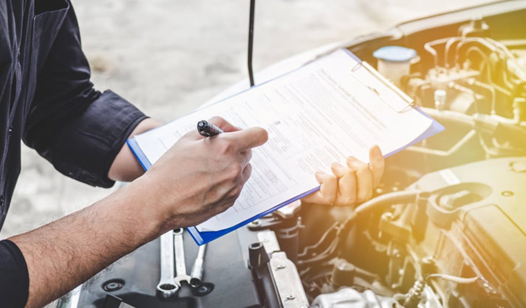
| point <286, 135> z distance from camera | 892 millimeters |
| Euclidean distance the blue clipboard at <218, 233> to the shirt cuff at <95, 138> | 263 millimeters |
| closer: the printed form at <301, 130> or the reservoir cap at <395, 53> | The printed form |
| the clipboard clip at <386, 83> to the printed form at <301, 130> straight line | 121 millimeters |
| the wrench at <167, 267> distance from lens | 865 millimeters |
| front-most of point <107, 243>, the shirt cuff at <95, 138> | Point <107, 243> |
